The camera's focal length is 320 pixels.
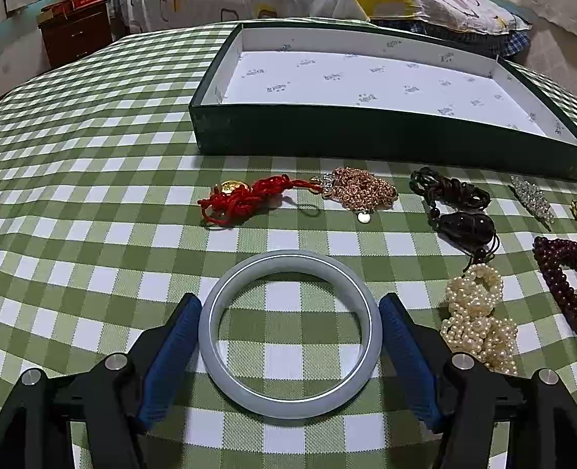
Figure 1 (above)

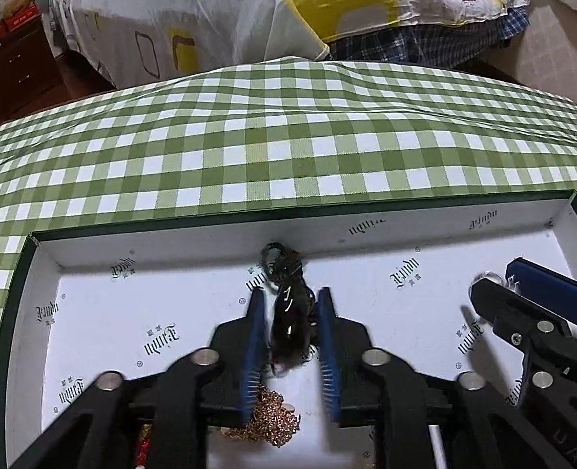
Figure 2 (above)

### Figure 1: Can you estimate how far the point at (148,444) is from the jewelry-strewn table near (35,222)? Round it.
A string stretched from the jewelry-strewn table near (35,222) to the point at (148,444) would measure 15 centimetres.

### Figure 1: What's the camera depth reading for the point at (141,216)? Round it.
The z-distance from the camera to the point at (141,216) is 16 centimetres.

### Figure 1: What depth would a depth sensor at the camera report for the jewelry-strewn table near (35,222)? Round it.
The distance between the lens and the jewelry-strewn table near (35,222) is 15 centimetres.

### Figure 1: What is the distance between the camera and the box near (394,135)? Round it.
The box near (394,135) is at a depth of 17 centimetres.

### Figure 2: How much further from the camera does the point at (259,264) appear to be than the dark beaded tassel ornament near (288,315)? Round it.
The range offset of the point at (259,264) beyond the dark beaded tassel ornament near (288,315) is 3 centimetres.

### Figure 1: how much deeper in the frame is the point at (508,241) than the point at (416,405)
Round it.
The depth of the point at (508,241) minus the depth of the point at (416,405) comes out to 8 centimetres.

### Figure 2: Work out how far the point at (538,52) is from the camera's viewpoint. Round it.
The distance from the camera to the point at (538,52) is 94 centimetres.

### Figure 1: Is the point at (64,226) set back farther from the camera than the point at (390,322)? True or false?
True.

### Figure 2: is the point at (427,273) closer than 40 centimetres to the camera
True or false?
True.

